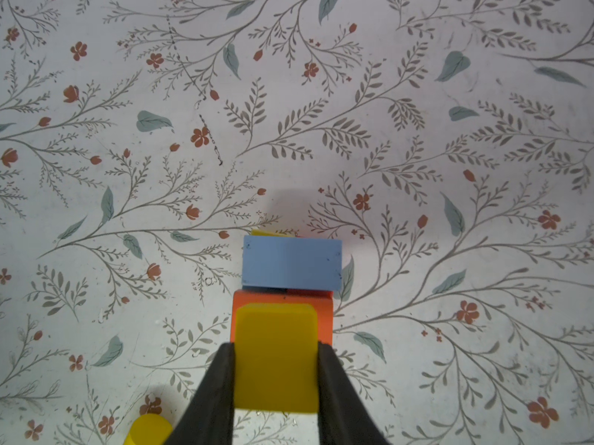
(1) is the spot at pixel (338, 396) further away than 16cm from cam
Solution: No
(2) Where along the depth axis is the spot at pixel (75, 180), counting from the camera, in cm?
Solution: 19.6cm or so.
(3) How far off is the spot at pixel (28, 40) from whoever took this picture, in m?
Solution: The camera is 0.208m from the spot at pixel (28, 40).
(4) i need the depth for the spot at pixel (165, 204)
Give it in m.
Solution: It's about 0.197m away.
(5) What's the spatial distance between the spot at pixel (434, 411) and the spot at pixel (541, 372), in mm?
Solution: They're about 79mm apart.
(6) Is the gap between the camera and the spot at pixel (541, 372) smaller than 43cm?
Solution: Yes
